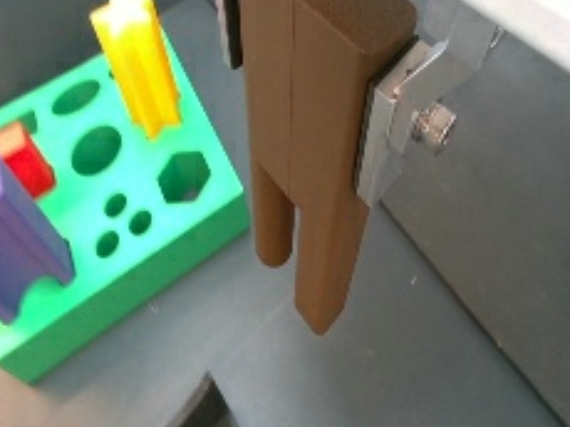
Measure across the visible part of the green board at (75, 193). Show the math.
Real size ≈ 23.4 cm
Endpoints: (24, 98), (136, 306)
Apparent size = √((136 - 24)² + (306 - 98)²) = 236 px
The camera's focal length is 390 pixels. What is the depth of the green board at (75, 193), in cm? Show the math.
Depth = focal length · real size / apparent size = 390 · 23.4 / 236 = 38.7 cm
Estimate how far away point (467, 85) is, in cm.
34.9
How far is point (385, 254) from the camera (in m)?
0.384
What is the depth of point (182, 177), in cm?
41.4
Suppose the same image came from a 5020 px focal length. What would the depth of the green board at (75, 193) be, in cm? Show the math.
Depth = focal length · real size / apparent size = 5020 · 23.4 / 236 = 497.7 cm
